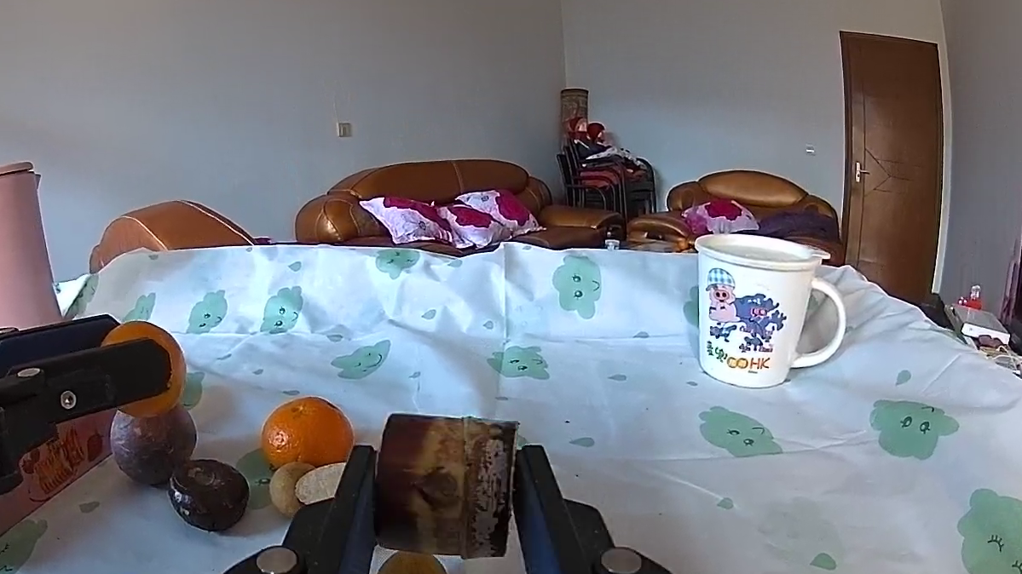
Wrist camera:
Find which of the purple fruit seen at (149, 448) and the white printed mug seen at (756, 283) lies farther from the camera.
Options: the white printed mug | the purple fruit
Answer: the white printed mug
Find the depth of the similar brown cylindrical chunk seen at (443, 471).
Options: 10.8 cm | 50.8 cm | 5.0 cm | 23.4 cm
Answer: 10.8 cm
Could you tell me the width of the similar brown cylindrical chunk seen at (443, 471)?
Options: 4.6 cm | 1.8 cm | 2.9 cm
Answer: 2.9 cm
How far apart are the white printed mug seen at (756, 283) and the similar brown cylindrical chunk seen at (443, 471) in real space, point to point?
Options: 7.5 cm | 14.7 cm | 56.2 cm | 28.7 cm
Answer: 28.7 cm
